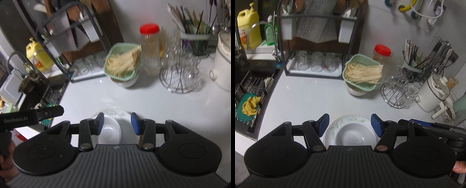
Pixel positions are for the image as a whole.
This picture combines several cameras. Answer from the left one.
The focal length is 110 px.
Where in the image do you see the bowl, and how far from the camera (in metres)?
(111, 130), 0.313 metres

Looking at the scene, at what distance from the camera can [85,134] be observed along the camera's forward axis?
6.8cm

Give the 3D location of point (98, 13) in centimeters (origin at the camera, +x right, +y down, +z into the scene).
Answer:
(-8.0, -32.7, 38.1)

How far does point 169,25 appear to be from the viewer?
1.282 feet

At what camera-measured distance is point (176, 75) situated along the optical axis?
39.3 cm

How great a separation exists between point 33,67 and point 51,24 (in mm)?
513

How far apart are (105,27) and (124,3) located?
149 mm

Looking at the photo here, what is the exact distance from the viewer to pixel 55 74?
768mm

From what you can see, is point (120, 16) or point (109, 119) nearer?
point (109, 119)

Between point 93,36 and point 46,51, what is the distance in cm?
25.5

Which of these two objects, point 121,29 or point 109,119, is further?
point 121,29

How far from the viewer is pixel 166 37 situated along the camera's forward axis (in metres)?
0.37

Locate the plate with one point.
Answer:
(125, 117)

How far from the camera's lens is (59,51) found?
1.442 feet

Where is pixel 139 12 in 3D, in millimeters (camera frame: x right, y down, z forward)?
(104, -348, 392)

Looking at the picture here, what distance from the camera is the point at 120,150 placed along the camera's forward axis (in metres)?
0.05

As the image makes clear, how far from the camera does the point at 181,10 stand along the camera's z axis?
0.890 feet

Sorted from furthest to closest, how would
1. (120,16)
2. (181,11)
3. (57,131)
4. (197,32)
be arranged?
(120,16), (197,32), (181,11), (57,131)

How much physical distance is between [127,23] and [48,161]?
1.789 feet
